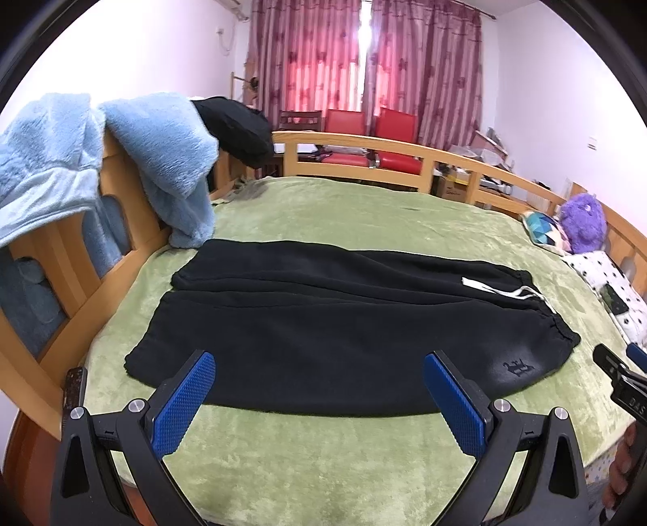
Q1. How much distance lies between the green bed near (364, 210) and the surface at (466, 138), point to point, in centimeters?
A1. 212.2 cm

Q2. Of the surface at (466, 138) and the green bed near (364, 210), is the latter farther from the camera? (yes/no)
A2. No

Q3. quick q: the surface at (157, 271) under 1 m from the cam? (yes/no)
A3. Yes

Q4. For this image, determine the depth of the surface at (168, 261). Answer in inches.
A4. 21.9 in

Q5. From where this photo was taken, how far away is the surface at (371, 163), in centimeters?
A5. 174.0 cm

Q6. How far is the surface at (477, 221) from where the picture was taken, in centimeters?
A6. 93.1 cm

